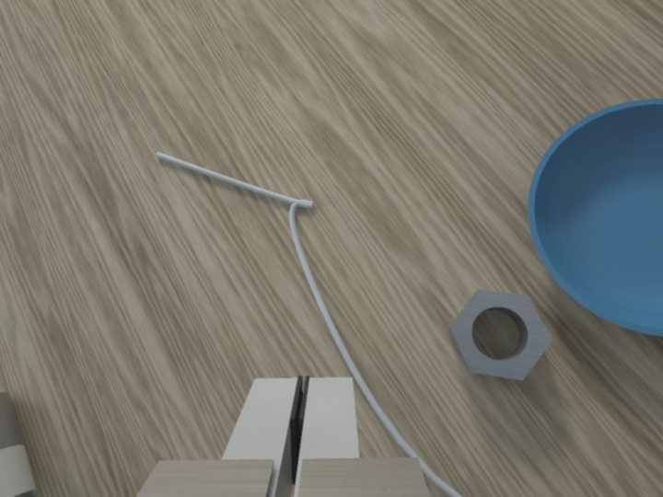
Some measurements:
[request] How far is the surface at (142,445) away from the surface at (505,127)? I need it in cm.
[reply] 27.4
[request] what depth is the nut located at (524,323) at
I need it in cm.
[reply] 19.4
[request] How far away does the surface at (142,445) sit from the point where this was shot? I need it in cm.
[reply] 24.4
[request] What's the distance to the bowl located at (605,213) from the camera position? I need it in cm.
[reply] 21.0
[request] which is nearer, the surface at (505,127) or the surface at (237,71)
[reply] surface at (505,127)
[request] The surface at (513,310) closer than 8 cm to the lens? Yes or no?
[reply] No
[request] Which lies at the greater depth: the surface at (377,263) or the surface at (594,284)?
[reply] surface at (377,263)
